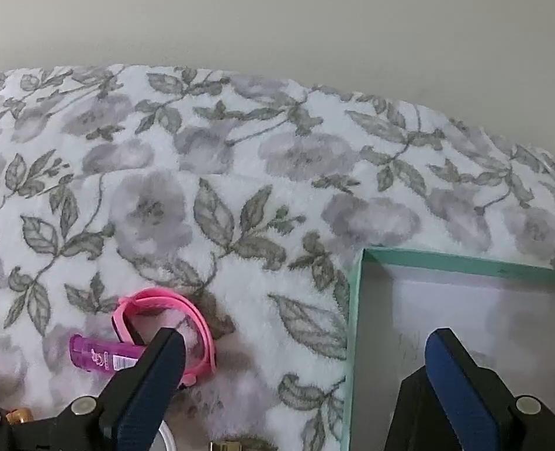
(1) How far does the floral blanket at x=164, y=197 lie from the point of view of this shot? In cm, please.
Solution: 25.0cm or so.
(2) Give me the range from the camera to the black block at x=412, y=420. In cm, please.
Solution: Depth: 14.0cm.
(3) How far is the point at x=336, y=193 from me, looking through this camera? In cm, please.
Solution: It's about 26.1cm away.
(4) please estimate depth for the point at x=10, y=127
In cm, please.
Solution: Close to 30.7cm.
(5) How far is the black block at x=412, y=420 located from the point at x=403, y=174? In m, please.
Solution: Close to 0.196m.
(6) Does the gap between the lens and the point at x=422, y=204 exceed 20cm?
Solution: Yep.
